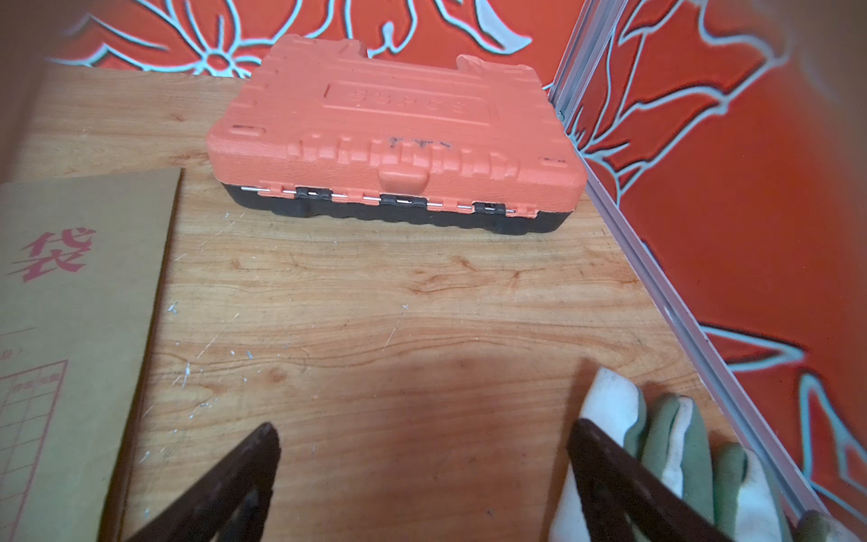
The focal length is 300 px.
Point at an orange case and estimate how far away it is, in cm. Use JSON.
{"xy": [341, 127], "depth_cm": 21.8}
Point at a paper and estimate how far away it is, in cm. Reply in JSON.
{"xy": [86, 228], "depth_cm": 20.7}
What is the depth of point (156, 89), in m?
0.321
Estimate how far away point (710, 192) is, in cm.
27.0
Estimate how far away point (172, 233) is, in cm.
21.5
